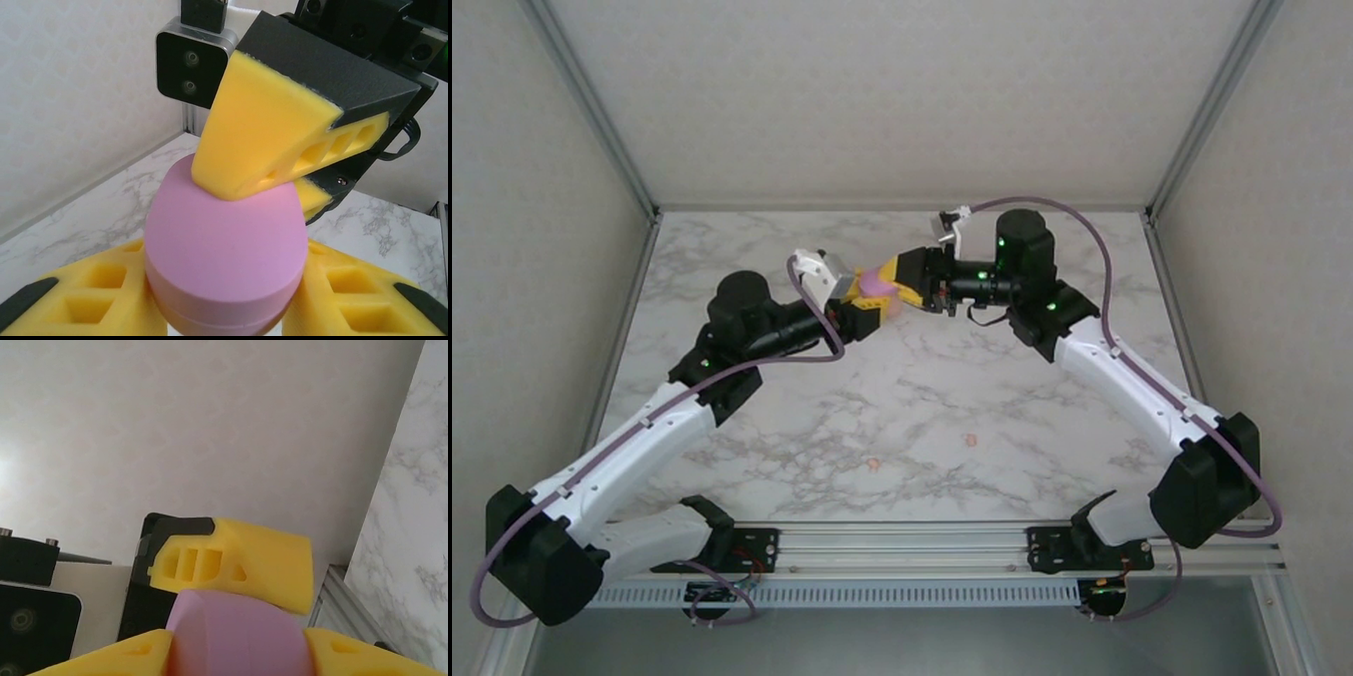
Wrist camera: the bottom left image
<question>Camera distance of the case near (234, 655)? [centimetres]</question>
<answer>Approximately 7 cm.</answer>
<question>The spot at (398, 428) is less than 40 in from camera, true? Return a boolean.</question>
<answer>true</answer>
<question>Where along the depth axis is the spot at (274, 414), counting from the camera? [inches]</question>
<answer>Estimated at 26 in.</answer>
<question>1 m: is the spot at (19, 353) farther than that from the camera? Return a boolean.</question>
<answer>false</answer>
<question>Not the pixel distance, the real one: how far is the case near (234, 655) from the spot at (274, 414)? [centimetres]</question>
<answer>That's roughly 62 cm.</answer>
